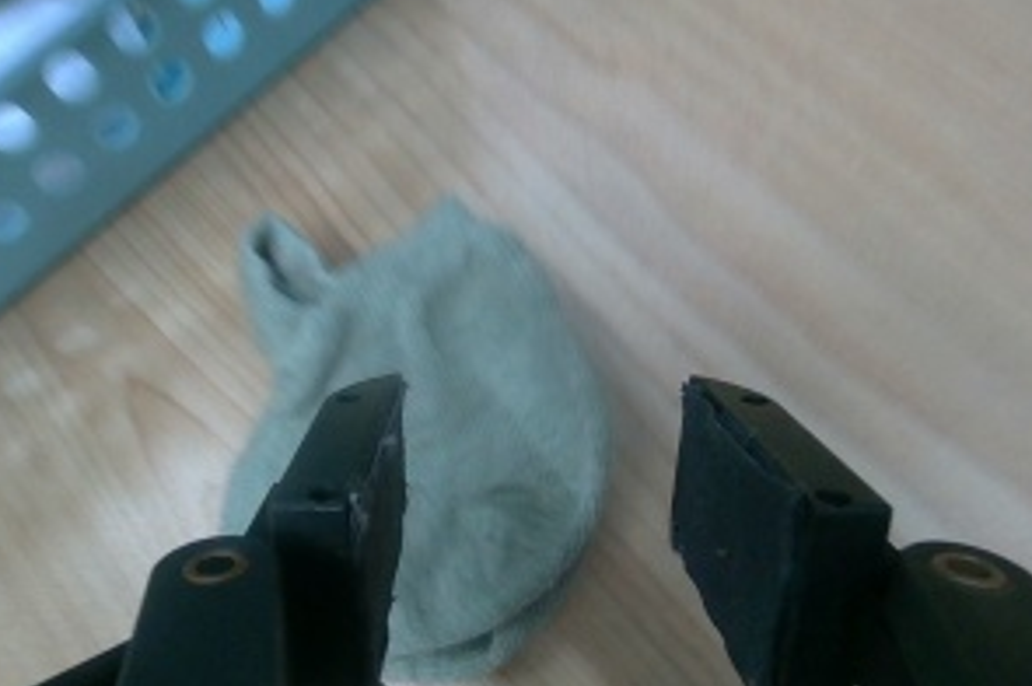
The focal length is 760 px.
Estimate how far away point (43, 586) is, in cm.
15.4
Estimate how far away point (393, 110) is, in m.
0.176
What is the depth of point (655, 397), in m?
0.152
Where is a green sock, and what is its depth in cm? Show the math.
Pixel: (481, 407)
Edges: (401, 681), (434, 206)
Apparent span = sqrt((434 - 401)**2 + (681 - 206)**2) = 476 px
Real span ~ 8.7 cm
Depth = focal length * real span / apparent span = 760 * 8.7 / 476 = 13.9 cm
